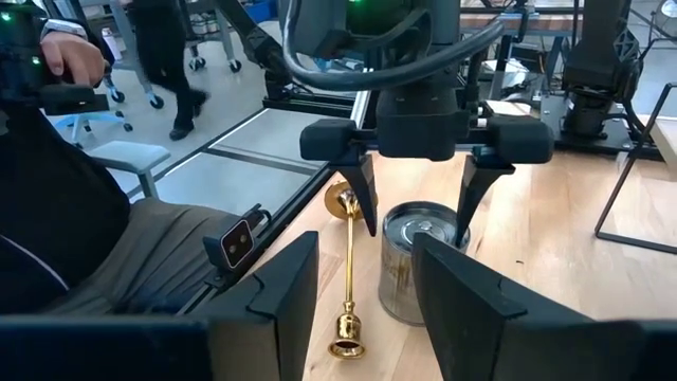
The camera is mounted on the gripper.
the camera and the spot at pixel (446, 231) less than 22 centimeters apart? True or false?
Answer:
False
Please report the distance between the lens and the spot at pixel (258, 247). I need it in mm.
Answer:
411 millimeters
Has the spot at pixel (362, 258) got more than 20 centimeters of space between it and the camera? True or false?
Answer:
True
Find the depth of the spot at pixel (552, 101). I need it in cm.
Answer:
65.8 centimeters
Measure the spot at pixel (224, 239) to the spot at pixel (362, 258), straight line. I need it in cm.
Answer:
15.3 centimeters
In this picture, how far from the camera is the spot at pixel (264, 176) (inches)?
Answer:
81.1 inches
